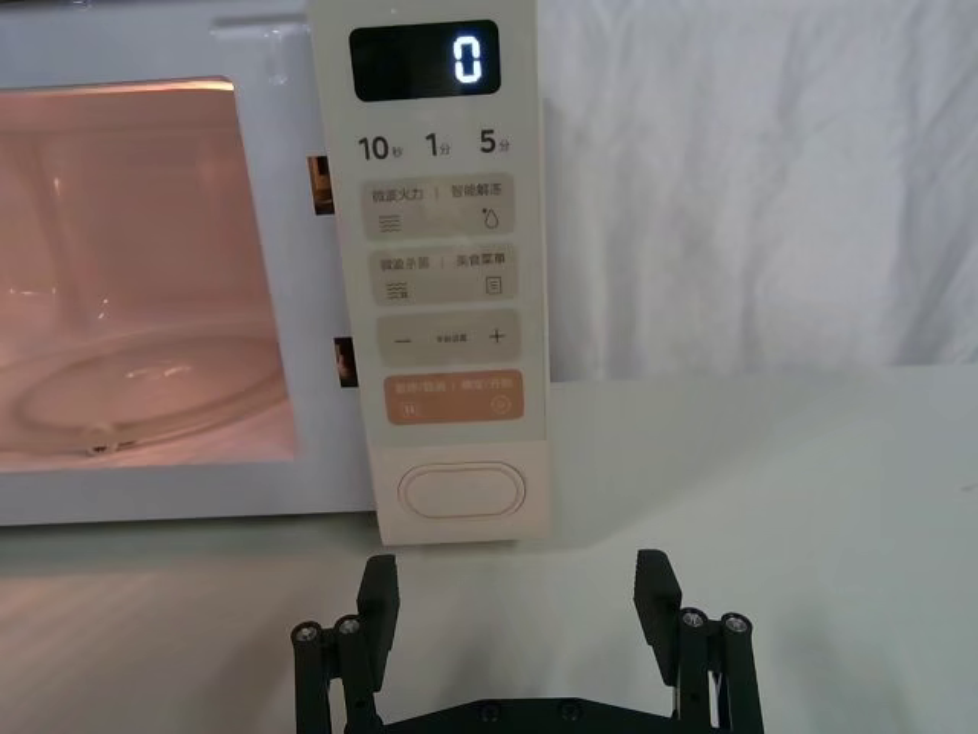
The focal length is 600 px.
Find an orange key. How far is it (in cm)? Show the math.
Pixel: (456, 401)
Edges: (386, 401), (523, 393)
Span in pixels = √((523 - 386)² + (401 - 393)²) = 137 px
Real span ≈ 5.8 cm
Depth = focal length · real span / span in pixels = 600 · 5.8 / 137 = 25.4 cm
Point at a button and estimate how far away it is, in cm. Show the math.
Pixel: (460, 490)
Edges: (401, 494), (524, 488)
Span in pixels = √((524 - 401)² + (494 - 488)²) = 123 px
Real span ≈ 5.6 cm
Depth = focal length · real span / span in pixels = 600 · 5.6 / 123 = 27.3 cm
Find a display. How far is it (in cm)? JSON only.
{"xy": [424, 61], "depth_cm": 21.0}
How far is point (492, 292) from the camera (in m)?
0.239
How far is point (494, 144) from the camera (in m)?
0.220
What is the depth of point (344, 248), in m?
0.233
